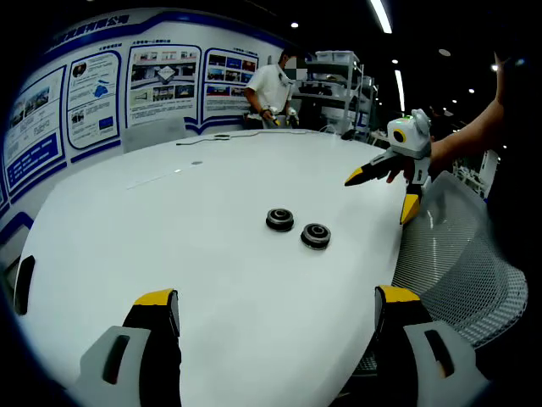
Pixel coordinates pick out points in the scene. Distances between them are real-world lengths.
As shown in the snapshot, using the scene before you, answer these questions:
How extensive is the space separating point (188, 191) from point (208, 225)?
146 millimetres

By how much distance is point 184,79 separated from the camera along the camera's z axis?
61.32 inches

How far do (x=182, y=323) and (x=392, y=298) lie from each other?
181 millimetres

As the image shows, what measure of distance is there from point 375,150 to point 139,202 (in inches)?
58.19

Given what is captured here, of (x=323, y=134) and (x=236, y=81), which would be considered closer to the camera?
(x=323, y=134)

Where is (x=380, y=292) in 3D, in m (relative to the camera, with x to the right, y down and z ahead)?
(0.066, 0.052, 0.087)

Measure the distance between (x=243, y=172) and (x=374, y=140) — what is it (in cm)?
446.3

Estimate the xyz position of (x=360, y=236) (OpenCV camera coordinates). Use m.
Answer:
(0.147, 0.050, 0.279)

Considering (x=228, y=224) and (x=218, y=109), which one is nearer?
(x=228, y=224)

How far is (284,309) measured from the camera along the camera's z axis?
6.53 inches

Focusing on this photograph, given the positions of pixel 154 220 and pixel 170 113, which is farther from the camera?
pixel 170 113

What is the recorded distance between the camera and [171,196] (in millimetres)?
348

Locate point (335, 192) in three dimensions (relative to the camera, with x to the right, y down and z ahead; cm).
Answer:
(15.2, -3.9, 42.5)

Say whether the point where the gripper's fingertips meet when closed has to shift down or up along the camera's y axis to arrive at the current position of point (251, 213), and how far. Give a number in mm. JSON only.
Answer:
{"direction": "up", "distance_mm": 49}

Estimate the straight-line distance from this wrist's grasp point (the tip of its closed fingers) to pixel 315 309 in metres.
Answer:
0.08

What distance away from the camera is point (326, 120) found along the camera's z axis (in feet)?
8.14

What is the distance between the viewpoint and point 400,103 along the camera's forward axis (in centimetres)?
352.9

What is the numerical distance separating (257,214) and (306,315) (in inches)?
7.71

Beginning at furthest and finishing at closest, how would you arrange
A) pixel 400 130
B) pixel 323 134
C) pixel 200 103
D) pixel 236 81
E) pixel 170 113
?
1. pixel 236 81
2. pixel 200 103
3. pixel 170 113
4. pixel 323 134
5. pixel 400 130

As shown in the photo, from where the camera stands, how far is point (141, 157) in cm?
62.5

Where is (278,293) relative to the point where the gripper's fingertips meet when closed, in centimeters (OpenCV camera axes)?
(0.1, 3.6, 6.7)

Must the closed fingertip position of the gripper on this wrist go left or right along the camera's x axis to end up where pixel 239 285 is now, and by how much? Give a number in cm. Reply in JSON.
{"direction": "left", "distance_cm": 4.3}

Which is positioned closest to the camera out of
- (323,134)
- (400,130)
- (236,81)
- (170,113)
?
(400,130)

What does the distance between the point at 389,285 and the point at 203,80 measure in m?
2.57

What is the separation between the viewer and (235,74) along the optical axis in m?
2.01

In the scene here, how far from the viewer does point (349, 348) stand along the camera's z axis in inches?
4.84

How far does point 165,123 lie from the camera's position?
0.87 metres
